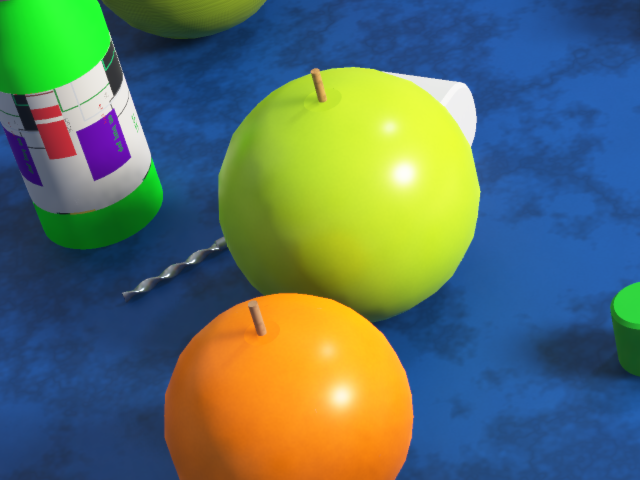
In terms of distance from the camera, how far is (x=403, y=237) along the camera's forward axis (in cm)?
55.6

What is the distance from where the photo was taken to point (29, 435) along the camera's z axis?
59.3cm

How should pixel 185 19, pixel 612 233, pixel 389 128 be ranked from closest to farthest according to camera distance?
pixel 389 128 → pixel 612 233 → pixel 185 19

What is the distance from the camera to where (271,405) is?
0.499 metres

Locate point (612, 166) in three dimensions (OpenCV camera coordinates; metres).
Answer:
(0.092, -0.023, 0.630)

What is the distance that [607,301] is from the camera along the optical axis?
1.912ft

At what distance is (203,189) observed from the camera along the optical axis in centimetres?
66.7

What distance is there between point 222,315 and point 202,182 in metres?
0.149

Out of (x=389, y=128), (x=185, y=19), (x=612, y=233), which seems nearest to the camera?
(x=389, y=128)

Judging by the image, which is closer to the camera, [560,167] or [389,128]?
[389,128]

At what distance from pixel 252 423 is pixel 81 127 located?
161 mm

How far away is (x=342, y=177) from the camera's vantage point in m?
0.551

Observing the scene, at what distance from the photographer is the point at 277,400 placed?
499 millimetres

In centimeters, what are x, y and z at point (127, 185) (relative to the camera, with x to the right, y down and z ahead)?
(-6.2, -1.8, 64.6)

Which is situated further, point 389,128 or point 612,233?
point 612,233

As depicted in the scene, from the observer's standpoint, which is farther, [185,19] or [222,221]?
[185,19]

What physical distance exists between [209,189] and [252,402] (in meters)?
0.177

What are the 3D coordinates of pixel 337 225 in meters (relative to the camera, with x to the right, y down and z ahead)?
(0.005, -0.004, 0.552)

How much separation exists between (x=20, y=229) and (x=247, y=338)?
18.3cm

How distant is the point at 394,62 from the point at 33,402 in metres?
0.185

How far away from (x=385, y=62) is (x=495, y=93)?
48mm

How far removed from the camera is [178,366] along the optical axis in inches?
20.59

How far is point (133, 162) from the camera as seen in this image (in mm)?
646
